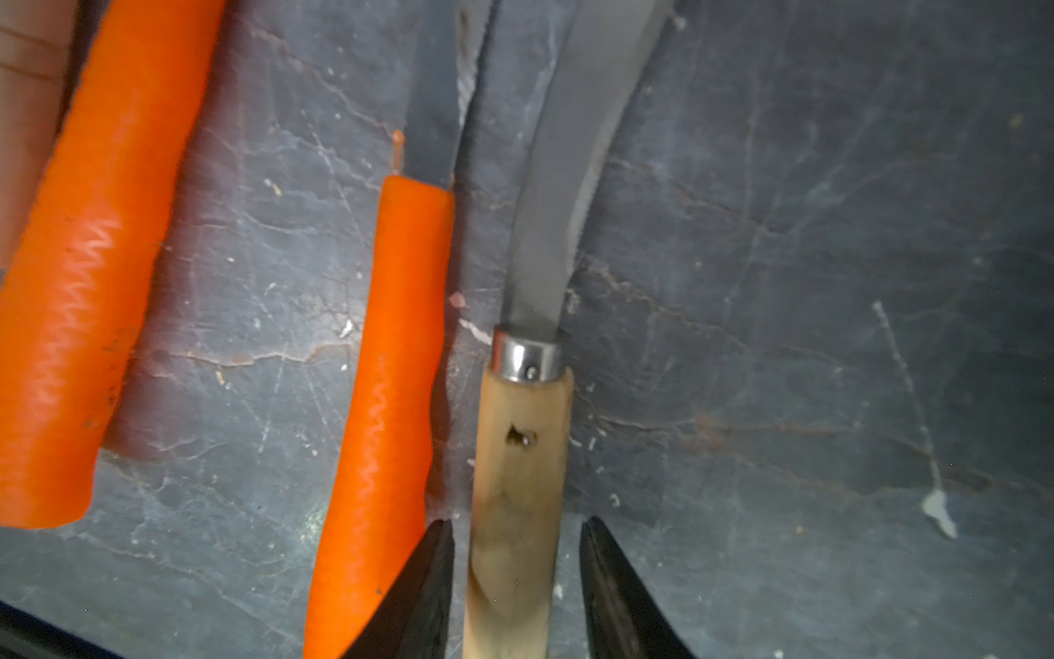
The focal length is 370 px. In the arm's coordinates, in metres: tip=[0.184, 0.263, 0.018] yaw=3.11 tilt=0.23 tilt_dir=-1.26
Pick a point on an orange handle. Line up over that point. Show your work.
Orange handle: at (388, 399)
Where the gripper would land: (520, 539)
Error right in the picture ≈ -0.030 m
Error up in the picture ≈ 0.037 m
Picture right, in the arm's axes = (cos(yaw), sin(yaw)) = (cos(3.11), sin(3.11)) = (-1.000, 0.032)
Picture up, in the arm's axes = (-sin(yaw), cos(yaw)) = (-0.032, -1.000)
Move = error right · picture right + error up · picture up = -0.030 · (-1.000, 0.032) + 0.037 · (-0.032, -1.000) = (0.029, -0.038) m
Target = tip + move = (0.184, 0.263) + (0.029, -0.038) = (0.213, 0.225) m
Distance to move = √(0.029² + (-0.038)²) = 0.048 m
Lined up before moving (within 0.02 m)? 0.048 ≥ 0.02, so no
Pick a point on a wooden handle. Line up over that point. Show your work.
Wooden handle: at (522, 457)
Where the gripper would land: (520, 539)
Error right in the picture ≈ 0.001 m
Error up in the picture ≈ 0.029 m
Picture right, in the arm's axes = (cos(yaw), sin(yaw)) = (cos(3.11), sin(3.11)) = (-1.000, 0.032)
Picture up, in the arm's axes = (-sin(yaw), cos(yaw)) = (-0.032, -1.000)
Move = error right · picture right + error up · picture up = 0.001 · (-1.000, 0.032) + 0.029 · (-0.032, -1.000) = (-0.002, -0.029) m
Target = tip + move = (0.184, 0.263) + (-0.002, -0.029) = (0.182, 0.234) m
Distance to move = √((-0.002)² + (-0.029)²) = 0.029 m
Lined up before moving (within 0.02 m)? 0.029 ≥ 0.02, so no
